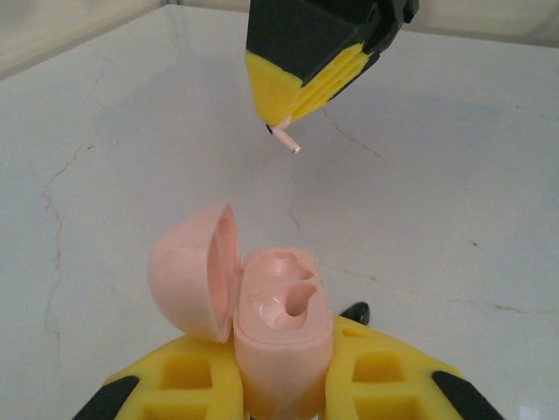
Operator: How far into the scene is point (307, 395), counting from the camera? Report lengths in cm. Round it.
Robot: 7 centimeters
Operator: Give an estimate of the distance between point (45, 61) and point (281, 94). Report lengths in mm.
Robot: 474 millimeters
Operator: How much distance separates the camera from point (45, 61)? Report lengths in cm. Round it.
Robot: 48 centimeters
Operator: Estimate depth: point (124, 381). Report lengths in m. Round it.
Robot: 0.06 meters
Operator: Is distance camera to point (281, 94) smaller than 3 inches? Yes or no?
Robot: no
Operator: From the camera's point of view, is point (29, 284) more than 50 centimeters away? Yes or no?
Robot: no
